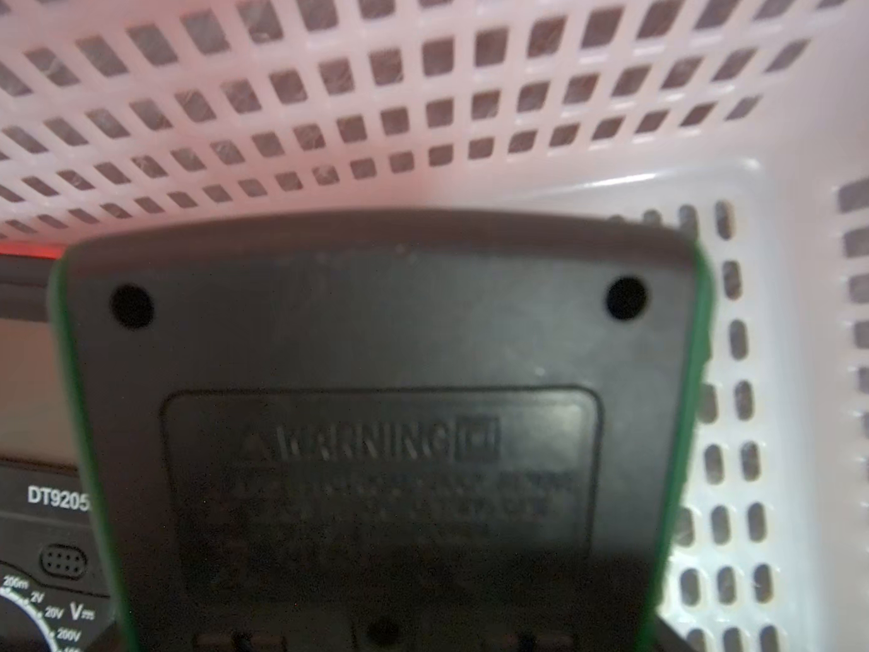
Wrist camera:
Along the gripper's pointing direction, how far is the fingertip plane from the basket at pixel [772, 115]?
approximately 5.1 cm
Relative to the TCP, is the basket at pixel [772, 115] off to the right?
yes
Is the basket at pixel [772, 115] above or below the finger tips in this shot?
above
